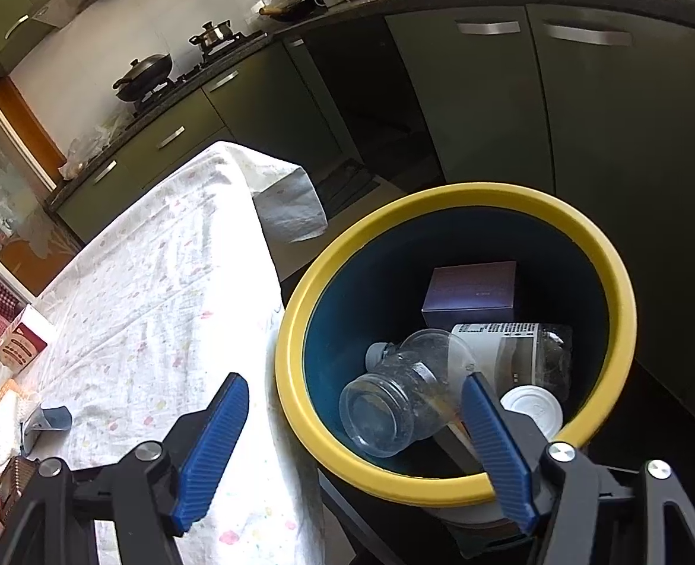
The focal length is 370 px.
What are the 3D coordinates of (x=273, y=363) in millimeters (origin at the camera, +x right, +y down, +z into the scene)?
(-50, 55, 243)

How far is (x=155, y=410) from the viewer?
19.1 centimetres

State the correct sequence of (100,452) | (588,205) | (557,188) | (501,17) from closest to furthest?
(100,452) → (501,17) → (588,205) → (557,188)

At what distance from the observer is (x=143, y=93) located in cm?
135.0

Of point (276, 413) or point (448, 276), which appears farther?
point (448, 276)

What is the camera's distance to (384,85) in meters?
0.88

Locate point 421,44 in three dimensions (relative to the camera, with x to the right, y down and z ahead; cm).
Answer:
(14.7, -48.2, 61.6)

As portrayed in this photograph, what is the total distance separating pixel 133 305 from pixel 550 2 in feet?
1.92

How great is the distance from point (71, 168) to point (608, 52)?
1970 mm

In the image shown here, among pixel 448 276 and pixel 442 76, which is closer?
pixel 448 276

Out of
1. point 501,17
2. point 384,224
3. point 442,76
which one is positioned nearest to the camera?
point 384,224

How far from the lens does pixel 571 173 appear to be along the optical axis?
1.647 ft

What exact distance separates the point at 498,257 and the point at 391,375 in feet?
0.49

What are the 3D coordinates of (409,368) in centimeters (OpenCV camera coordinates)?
(3.9, 5.4, 22.1)

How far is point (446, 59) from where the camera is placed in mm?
586

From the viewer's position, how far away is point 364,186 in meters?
1.53

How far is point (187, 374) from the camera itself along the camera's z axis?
19.9 centimetres

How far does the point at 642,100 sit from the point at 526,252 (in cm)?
29.1

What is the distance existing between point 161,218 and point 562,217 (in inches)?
16.25

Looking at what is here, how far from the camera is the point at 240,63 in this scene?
4.217 ft

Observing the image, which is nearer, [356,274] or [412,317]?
[356,274]

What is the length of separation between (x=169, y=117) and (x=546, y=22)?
4.690 ft

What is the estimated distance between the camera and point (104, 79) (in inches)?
54.76
